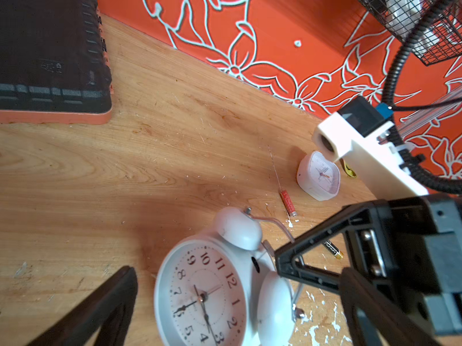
### What planar move lines the claw up with the white round twin-bell alarm clock seen at <225, 302>, no forward motion? Report lengths in cm. Just the number. Use signs: + is right and down.
[-1.4, 7.1]

### Camera view: the red battery seen at <286, 199> left or right of the gripper?
right

### Give the depth of the white round twin-bell alarm clock seen at <225, 302> relative to the camera. Report lengths in cm. Just the number.
15.4

